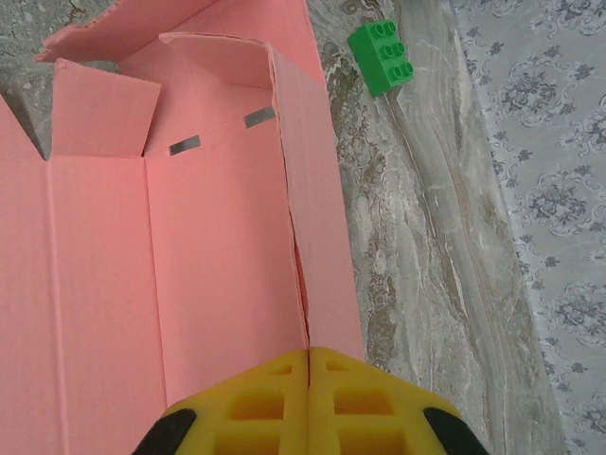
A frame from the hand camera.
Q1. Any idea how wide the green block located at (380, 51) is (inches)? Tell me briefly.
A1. The width of the green block located at (380, 51) is 1.5 inches.

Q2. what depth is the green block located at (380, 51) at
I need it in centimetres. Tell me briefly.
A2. The distance between the lens and the green block located at (380, 51) is 26.6 centimetres.

